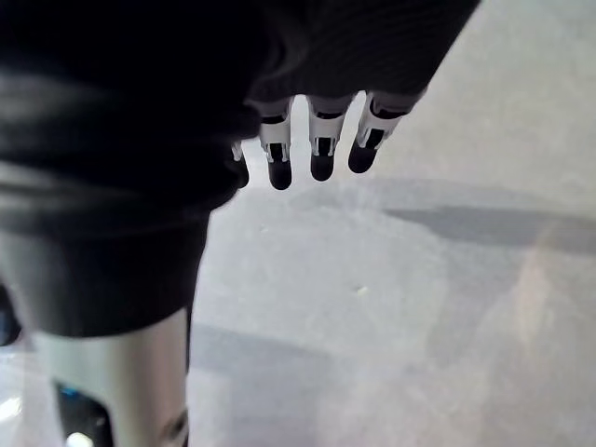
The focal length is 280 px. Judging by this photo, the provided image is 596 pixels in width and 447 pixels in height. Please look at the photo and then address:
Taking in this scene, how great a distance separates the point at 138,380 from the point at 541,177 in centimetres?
27.7

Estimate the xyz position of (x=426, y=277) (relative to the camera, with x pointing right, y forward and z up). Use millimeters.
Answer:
(98, 204, -32)

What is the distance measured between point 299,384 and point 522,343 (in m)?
0.165

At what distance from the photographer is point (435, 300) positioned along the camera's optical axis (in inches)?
8.00

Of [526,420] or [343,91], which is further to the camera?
[526,420]

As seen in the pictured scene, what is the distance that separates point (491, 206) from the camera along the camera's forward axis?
0.208 meters

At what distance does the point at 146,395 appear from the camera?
0.220ft

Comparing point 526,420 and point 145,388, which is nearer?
point 145,388

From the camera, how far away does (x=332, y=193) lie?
20.3 centimetres

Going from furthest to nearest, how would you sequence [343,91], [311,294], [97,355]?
1. [311,294]
2. [343,91]
3. [97,355]

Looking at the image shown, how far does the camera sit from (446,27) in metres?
0.063

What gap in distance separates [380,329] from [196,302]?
13.0cm

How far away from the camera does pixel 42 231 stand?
0.156ft

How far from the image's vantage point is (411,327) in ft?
0.661

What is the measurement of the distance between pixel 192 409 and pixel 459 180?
0.816 feet

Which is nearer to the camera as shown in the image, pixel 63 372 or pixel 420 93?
pixel 63 372

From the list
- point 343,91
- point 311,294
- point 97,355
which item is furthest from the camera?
point 311,294

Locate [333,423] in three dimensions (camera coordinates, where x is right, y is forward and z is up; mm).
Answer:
(31, 197, -131)

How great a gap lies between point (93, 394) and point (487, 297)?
0.235 metres

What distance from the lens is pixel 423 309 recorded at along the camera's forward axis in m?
0.203

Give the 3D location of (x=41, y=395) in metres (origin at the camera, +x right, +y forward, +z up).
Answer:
(-0.168, 0.190, -0.110)

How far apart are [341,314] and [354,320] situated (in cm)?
1.0

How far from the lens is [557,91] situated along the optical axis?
21.4cm
